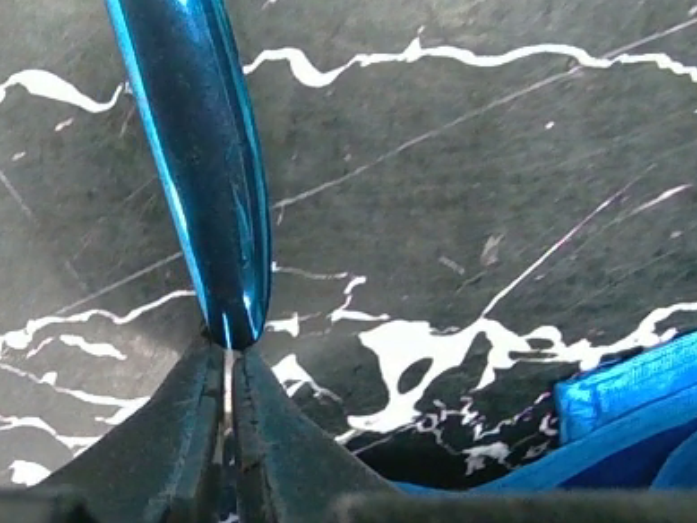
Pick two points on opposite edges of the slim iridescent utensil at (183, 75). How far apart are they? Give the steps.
True size ~ 1.7 cm
Edge pixels: (134, 91), (238, 59)
Size in pixels = sqrt((238 - 134)**2 + (91 - 59)**2) = 109 px
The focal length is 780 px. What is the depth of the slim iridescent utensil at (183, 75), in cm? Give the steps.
Depth = focal length * true size / size in pixels = 780 * 1.7 / 109 = 12.2 cm
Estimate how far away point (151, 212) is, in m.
0.135
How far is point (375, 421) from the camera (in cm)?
16.0
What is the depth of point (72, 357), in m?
0.149
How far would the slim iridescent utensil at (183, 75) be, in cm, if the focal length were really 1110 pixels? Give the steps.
Depth = focal length * true size / size in pixels = 1110 * 1.7 / 109 = 17.3 cm
